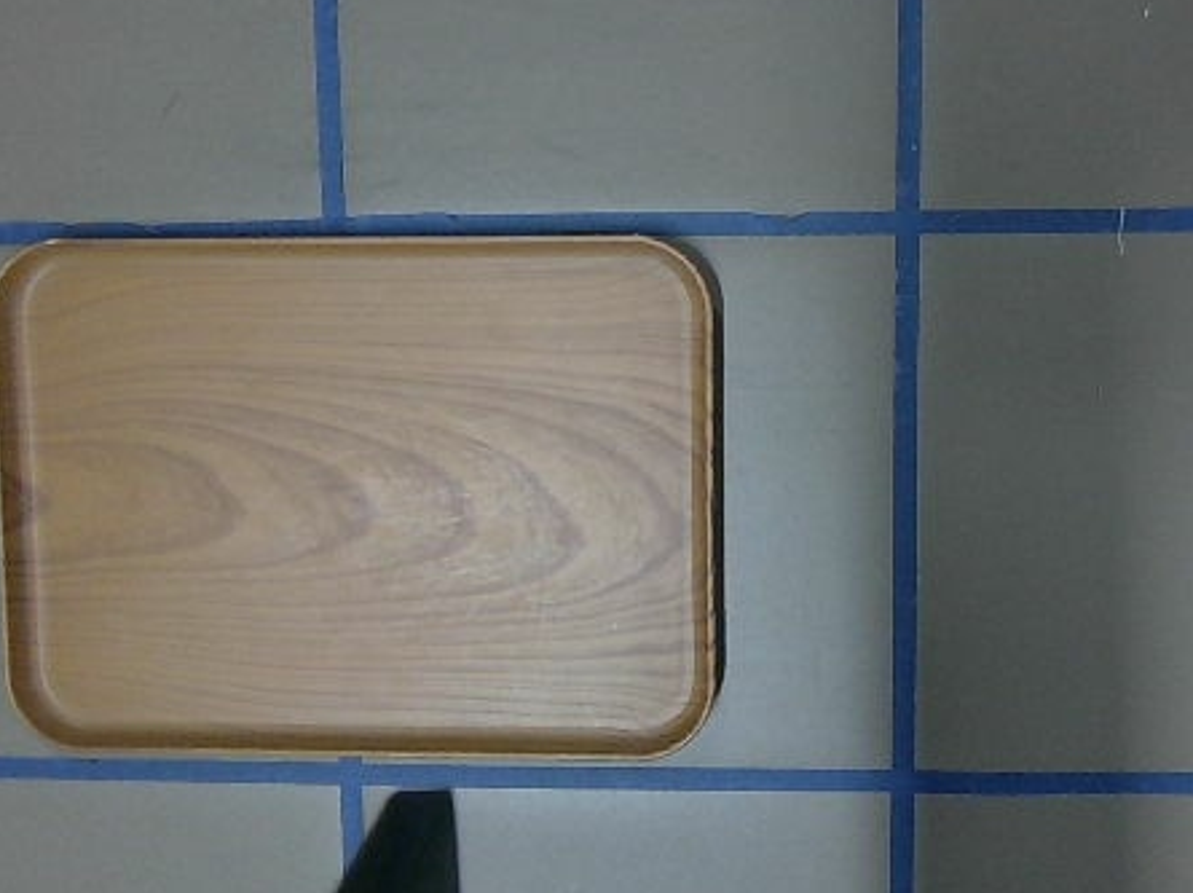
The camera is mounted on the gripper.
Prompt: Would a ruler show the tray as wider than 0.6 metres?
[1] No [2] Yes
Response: 1

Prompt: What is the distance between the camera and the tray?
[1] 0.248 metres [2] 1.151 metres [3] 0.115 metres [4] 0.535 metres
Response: 4

